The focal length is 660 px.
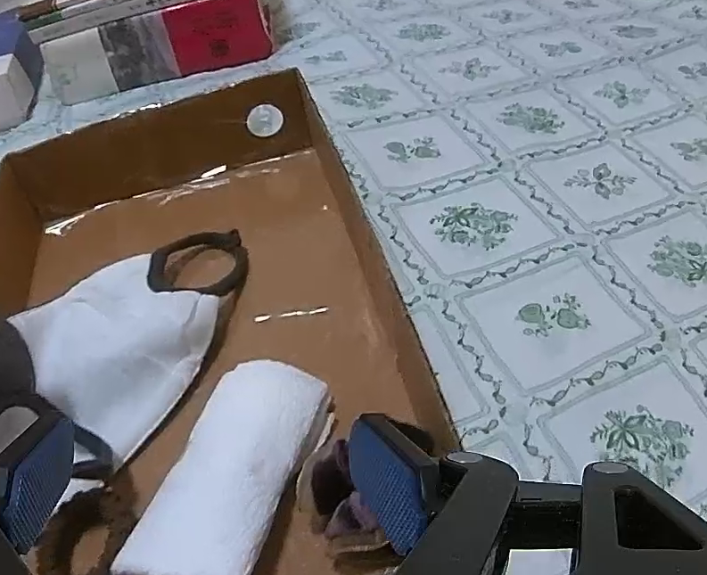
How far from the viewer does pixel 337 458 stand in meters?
0.252

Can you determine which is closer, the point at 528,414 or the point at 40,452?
the point at 40,452

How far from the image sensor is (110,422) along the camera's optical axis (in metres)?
0.303

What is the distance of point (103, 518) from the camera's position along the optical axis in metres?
0.275

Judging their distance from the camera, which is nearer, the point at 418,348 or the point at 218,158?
the point at 418,348

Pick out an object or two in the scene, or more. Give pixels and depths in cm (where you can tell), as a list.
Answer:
- white-and-grey face mask [125, 346]: 31.8 cm
- brown hair tie [80, 551]
- rolled white towel [223, 506]: 25.1 cm
- open cardboard box [349, 259]

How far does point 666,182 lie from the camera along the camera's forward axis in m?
0.424

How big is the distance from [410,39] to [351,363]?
381mm

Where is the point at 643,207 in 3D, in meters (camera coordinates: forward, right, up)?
(0.407, 0.192, 0.050)

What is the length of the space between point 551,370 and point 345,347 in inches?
4.15

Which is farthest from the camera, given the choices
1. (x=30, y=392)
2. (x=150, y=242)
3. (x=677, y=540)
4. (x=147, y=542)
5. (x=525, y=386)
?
(x=150, y=242)

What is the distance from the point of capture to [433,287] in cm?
37.0

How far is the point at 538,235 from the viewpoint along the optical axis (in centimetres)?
39.4

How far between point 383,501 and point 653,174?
1.297 feet

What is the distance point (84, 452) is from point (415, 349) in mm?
159

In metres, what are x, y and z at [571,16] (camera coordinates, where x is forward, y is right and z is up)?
(0.619, 0.233, 0.268)

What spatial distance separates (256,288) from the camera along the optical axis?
37.7cm

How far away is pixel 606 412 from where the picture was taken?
0.301m
